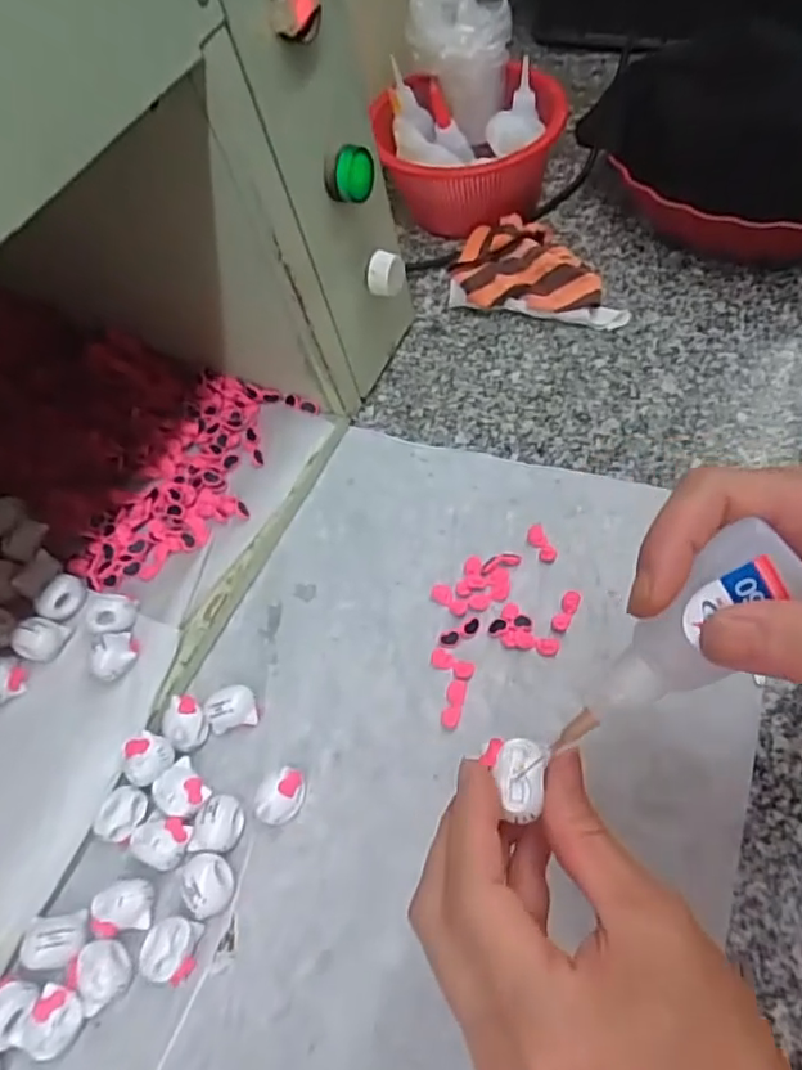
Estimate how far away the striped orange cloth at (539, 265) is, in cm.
52.0
